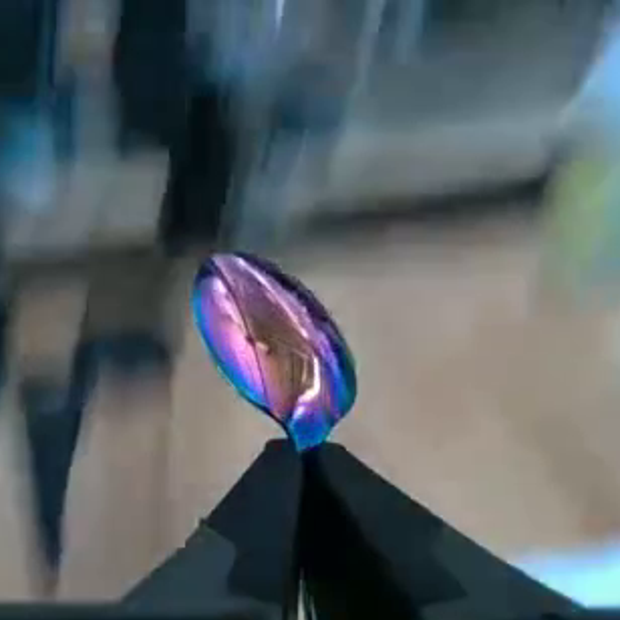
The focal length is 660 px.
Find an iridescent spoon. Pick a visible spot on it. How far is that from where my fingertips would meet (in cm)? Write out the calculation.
Where the fingertips would meet: at (310, 469), depth ≈ 10.9 cm
Iridescent spoon: at (274, 347), depth ≈ 10.7 cm
Forward = object depth − fingertip depth = 10.7 − 10.9 = -0.2 cm
Right of the fingertips ≈ -0.6 cm
Down from the fingertips ≈ -2.0 cm
Straight-line distance = √(forward² + right² + down²) = √((-0.2)² + (-0.6)² + (-2.0)²) = 2.1 cm
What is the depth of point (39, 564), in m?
0.309
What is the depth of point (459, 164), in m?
0.601
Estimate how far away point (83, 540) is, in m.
0.317
